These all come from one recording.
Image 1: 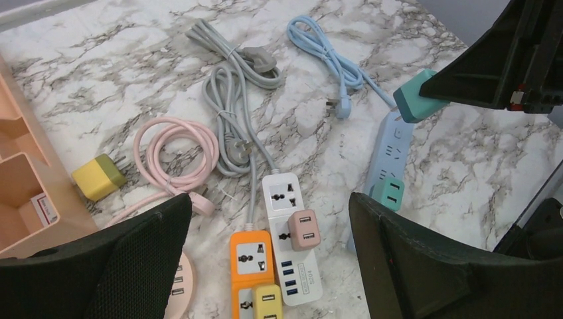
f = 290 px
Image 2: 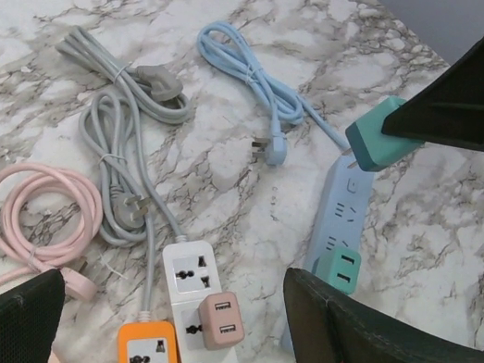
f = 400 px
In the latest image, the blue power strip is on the right.
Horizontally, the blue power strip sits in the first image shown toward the right.
